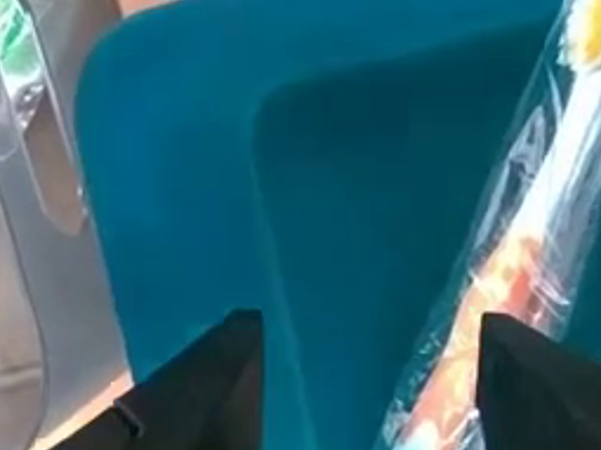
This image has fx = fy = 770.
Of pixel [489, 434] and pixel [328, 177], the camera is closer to pixel [489, 434].
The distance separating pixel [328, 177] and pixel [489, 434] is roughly 113 mm.
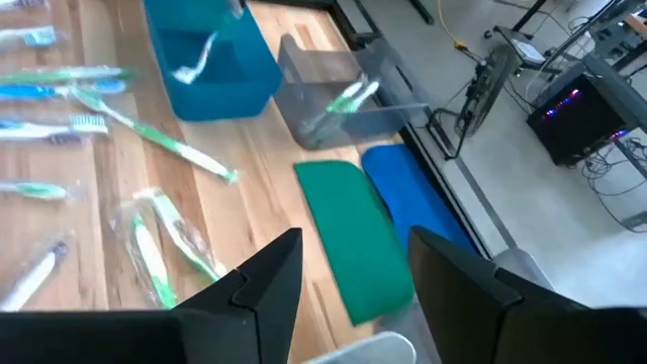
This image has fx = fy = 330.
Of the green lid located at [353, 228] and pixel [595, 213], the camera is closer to the green lid located at [353, 228].
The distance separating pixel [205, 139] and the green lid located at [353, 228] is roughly 205 mm.
